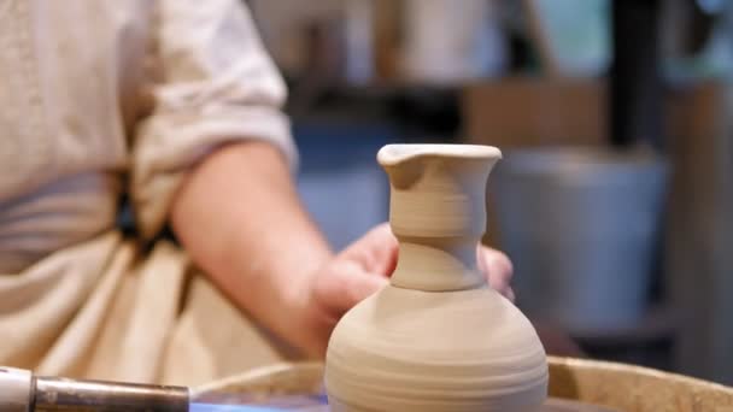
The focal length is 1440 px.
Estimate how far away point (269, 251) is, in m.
1.076
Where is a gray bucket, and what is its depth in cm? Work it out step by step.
Pixel: (581, 231)
Edge pixels: (562, 149), (603, 330)
Apparent size = √((603 − 562)² + (330 − 149)²) = 186 px
Actual size ≈ 28.0 cm
Distance = focal length × actual size ÷ apparent size = 1440 × 28.0 ÷ 186 = 216.8 cm
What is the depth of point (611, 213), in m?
2.122
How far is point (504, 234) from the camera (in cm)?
224.5
